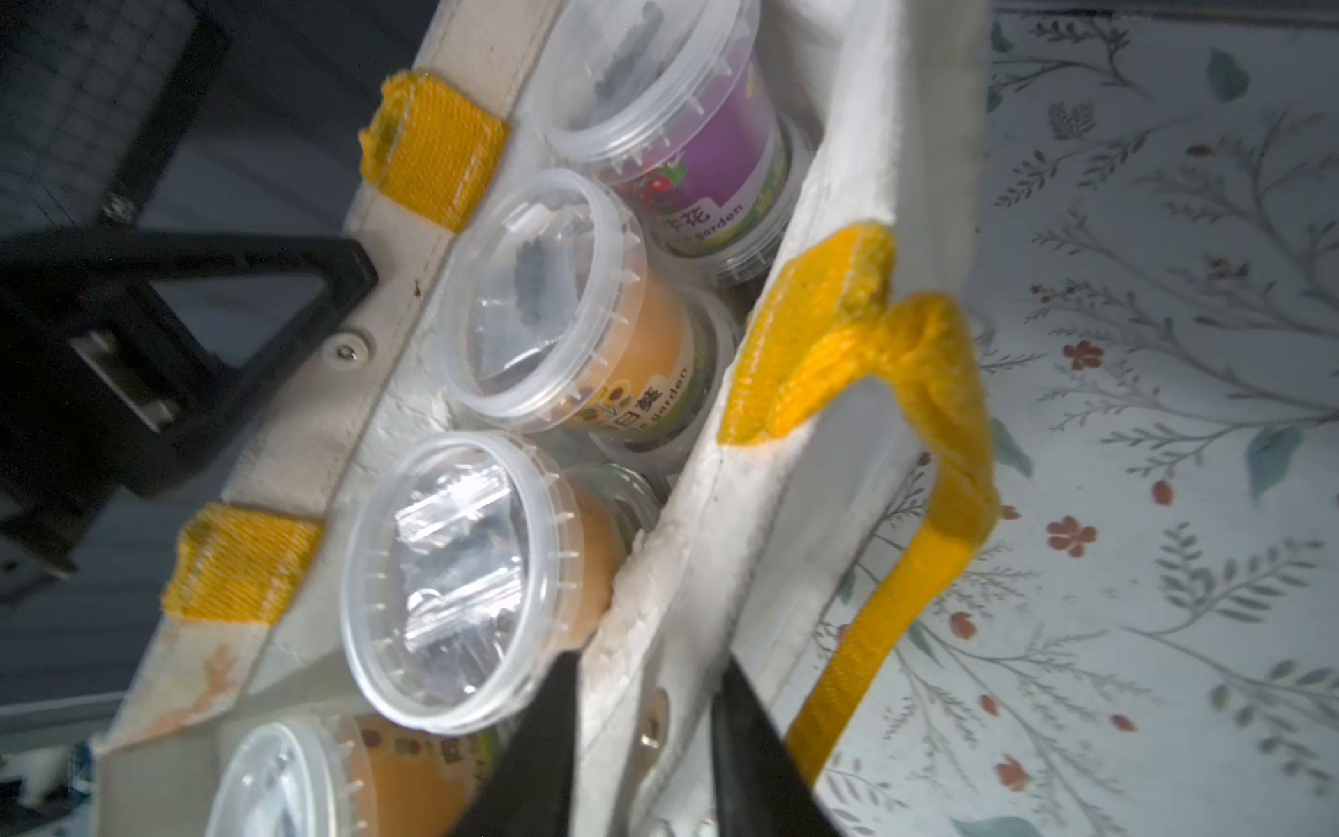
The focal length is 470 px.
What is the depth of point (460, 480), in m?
0.121
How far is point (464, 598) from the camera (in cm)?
11.4
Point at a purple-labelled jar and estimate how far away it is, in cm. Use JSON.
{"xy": [653, 102], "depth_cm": 12.2}
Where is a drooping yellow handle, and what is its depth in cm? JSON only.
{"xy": [830, 335], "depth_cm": 7.1}
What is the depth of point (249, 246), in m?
0.121
